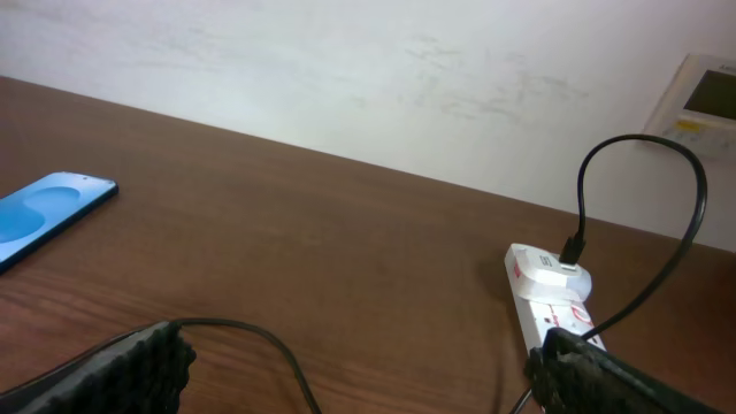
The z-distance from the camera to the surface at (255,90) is 60.2 centimeters.
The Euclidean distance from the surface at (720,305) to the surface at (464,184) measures 36.1 centimeters.
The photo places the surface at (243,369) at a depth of 26.4 centimeters.
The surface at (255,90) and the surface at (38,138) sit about 29.6 centimeters from each other.
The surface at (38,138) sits 48.8 centimeters from the camera.
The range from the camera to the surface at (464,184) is 62.7 centimeters.
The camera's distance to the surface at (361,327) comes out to 31.9 centimeters.
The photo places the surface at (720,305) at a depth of 46.5 centimeters.
